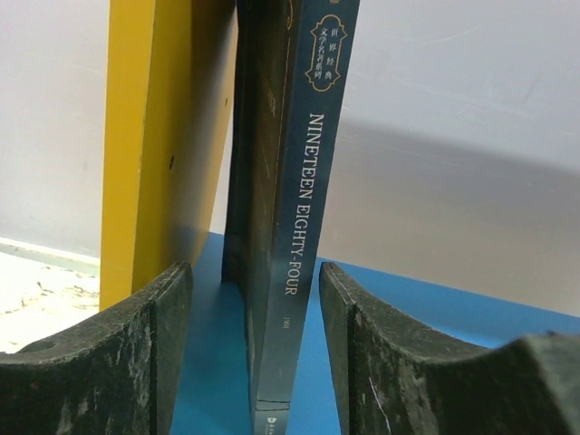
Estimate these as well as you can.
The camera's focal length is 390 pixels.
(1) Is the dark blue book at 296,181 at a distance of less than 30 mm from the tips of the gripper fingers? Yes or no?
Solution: No
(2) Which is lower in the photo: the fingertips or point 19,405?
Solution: Point 19,405
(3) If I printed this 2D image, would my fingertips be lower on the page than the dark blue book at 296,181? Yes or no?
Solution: Yes
